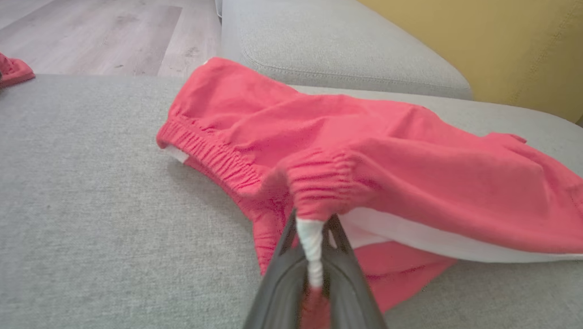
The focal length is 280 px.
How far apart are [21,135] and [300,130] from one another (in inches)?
8.03

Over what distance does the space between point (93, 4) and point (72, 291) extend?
2243mm

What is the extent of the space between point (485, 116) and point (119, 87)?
17.75 inches

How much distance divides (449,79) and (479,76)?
14.7cm

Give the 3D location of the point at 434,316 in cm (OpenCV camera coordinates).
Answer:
(7.8, 8.2, 13.7)

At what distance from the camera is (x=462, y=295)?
0.485 ft

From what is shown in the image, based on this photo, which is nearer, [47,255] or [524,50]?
[47,255]

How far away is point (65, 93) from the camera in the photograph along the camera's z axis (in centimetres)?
27.3

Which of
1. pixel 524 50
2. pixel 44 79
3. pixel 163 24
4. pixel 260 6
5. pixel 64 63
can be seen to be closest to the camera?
pixel 44 79

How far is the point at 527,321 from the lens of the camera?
5.53 inches

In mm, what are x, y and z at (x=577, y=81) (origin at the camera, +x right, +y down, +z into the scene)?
(664, -198, 588)

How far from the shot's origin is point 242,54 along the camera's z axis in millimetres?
565

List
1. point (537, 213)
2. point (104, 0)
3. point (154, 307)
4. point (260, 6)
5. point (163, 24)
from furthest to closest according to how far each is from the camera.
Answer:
point (104, 0) → point (163, 24) → point (260, 6) → point (537, 213) → point (154, 307)

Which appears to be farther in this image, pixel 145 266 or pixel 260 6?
pixel 260 6

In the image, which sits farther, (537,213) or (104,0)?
(104,0)

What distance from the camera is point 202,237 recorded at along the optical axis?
0.513 ft

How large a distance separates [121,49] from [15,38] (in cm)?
44.4

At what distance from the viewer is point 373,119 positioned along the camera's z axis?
0.722 feet

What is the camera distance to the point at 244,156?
174 millimetres

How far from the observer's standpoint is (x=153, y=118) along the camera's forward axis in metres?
0.245

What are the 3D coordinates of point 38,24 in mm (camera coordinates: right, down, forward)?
(-1230, -683, 1434)

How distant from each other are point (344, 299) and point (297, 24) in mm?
685

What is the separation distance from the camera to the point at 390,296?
0.137 m
